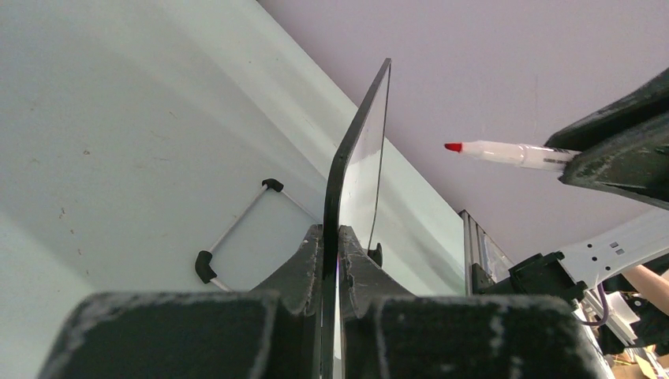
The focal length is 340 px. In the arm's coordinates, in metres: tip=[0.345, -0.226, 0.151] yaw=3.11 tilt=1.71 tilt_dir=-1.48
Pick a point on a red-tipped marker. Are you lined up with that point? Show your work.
Red-tipped marker: pixel (454, 146)
Spot straight below the gripper: (189, 355)
Error right in the image ≈ 0.014 m
Error up in the image ≈ 0.011 m
Image right, in the arm's axes = (cos(yaw), sin(yaw)) = (cos(3.11), sin(3.11)) = (-1.000, 0.032)
Image up, in the arm's axes = (-sin(yaw), cos(yaw)) = (-0.032, -1.000)
Move = error right * image right + error up * image up = 0.014 * (-1.000, 0.032) + 0.011 * (-0.032, -1.000) = (-0.014, -0.011) m
New position = tip + move = (0.345, -0.226) + (-0.014, -0.011) = (0.331, -0.237) m
Distance to move = sqrt((-0.014)^2 + (-0.011)^2) = 0.018 m
Lined up (within 0.02 m)? 0.018 < 0.02, so yes
